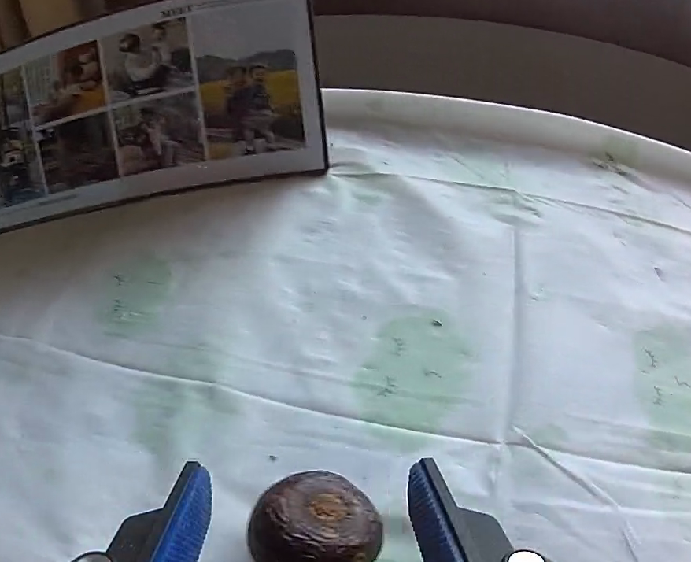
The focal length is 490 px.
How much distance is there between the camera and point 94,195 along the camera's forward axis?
32.0cm

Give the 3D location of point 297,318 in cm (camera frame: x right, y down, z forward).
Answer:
(-2.2, 1.7, 22.3)

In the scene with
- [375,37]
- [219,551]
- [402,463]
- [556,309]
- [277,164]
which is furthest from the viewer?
[375,37]

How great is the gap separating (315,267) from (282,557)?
157 mm

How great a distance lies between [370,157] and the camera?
34.4 centimetres

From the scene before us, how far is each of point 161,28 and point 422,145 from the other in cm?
20.7

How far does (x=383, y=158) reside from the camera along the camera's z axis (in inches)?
13.47

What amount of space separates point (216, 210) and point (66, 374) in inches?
5.66

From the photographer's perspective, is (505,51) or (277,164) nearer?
(277,164)

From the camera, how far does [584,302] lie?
0.735 ft

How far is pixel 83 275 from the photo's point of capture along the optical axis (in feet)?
0.857

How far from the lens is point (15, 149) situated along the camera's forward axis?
0.977 feet

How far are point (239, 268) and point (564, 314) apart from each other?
16.8cm

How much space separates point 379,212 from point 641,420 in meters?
0.185

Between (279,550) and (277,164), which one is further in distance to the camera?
(277,164)

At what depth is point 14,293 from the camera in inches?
10.00

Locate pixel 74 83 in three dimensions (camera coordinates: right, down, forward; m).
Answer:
(-0.188, -0.150, 0.288)

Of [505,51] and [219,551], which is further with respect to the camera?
[505,51]

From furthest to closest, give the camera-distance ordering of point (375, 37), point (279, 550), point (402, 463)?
1. point (375, 37)
2. point (402, 463)
3. point (279, 550)

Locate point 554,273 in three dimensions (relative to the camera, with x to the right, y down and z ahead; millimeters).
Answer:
(111, -7, 241)

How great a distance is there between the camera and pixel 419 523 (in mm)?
101

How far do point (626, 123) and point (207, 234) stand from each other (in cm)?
59.1

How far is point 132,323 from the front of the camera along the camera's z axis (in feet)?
0.741
